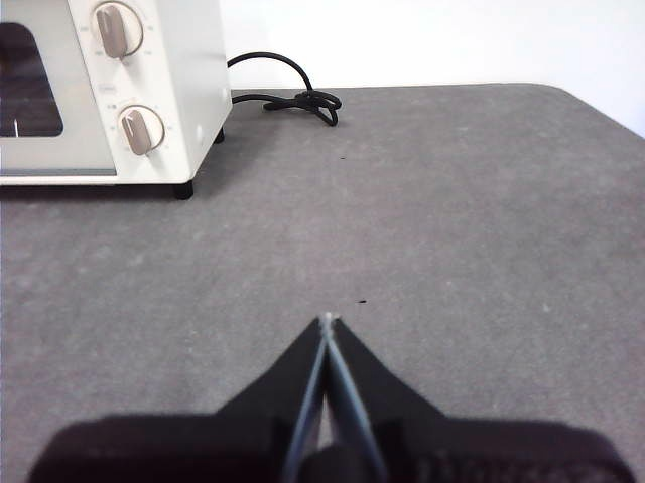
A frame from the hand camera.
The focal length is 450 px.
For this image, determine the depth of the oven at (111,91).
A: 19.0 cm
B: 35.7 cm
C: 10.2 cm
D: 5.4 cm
B
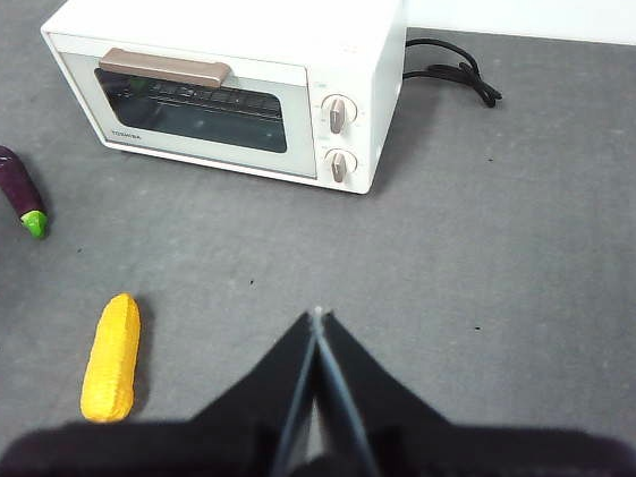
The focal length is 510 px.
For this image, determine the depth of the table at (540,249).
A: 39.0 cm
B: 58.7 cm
B
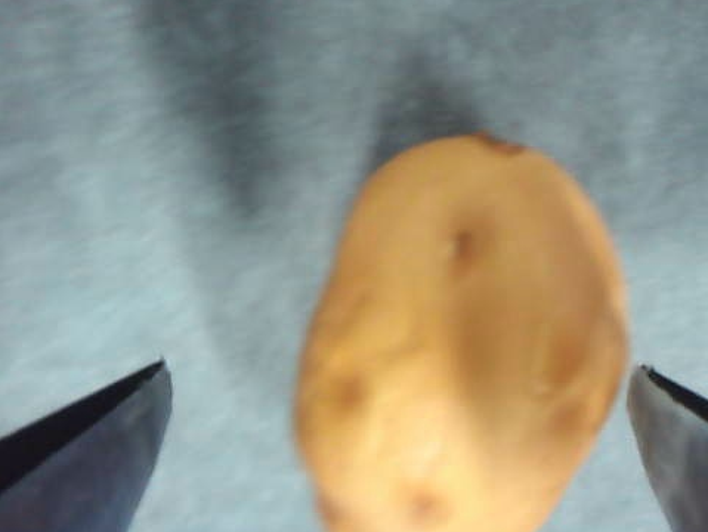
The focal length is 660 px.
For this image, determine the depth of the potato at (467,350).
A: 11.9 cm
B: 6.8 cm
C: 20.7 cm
A
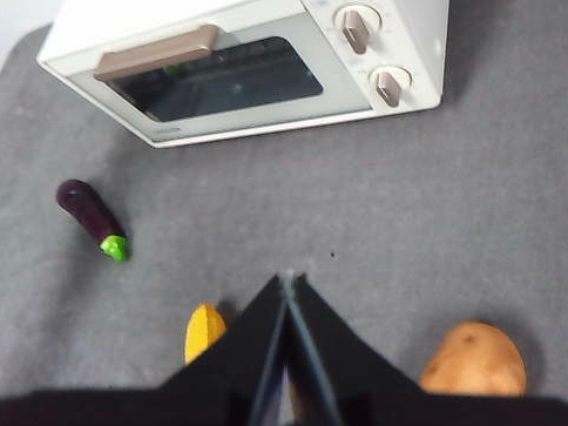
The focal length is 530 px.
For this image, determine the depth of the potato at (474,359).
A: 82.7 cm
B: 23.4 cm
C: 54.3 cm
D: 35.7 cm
D
